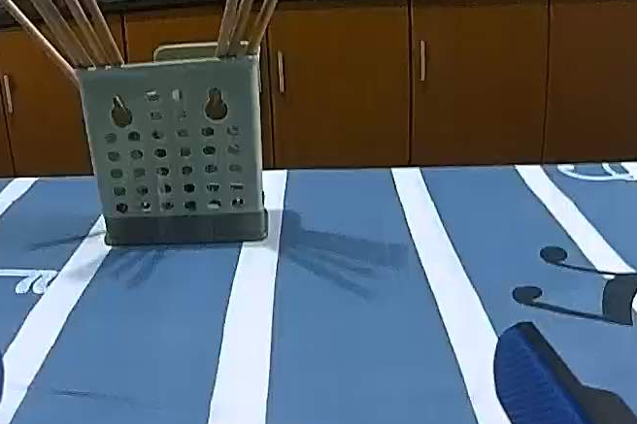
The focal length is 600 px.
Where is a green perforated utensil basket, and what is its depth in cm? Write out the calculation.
Pixel: (174, 128)
Endpoints: (90, 149), (260, 139)
Size in the image = √((260 − 90)² + (149 − 139)²) = 170 px
Actual size ≈ 12.7 cm
Distance from the camera = focal length × actual size / size in the image = 600 × 12.7 / 170 = 44.8 cm
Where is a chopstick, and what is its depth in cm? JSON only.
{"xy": [115, 58], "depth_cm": 41.3}
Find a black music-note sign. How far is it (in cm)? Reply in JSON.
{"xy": [617, 308], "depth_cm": 32.5}
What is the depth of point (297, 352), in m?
0.324
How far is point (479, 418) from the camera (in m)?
0.258
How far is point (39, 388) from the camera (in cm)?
30.0
